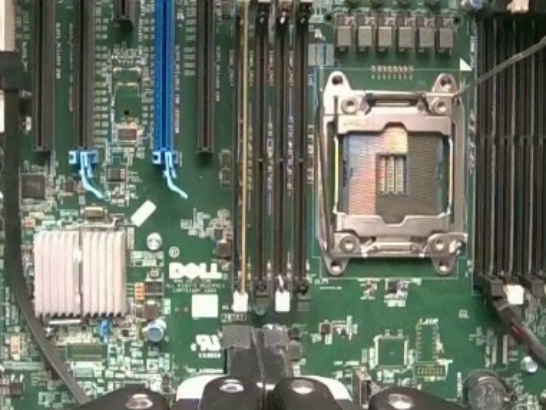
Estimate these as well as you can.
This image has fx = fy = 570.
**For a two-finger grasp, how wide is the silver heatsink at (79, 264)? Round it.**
2 inches.

